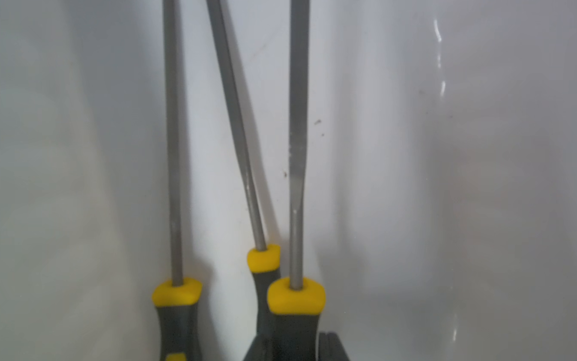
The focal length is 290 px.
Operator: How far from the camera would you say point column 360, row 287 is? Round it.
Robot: The depth is 12 cm.
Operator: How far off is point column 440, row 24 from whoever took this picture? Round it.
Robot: It's 11 cm away.
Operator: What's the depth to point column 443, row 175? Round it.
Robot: It's 12 cm away.
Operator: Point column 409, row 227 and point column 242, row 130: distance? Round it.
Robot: Just about 8 cm.
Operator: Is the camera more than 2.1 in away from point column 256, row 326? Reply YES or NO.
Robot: YES
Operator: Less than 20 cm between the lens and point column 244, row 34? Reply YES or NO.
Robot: YES
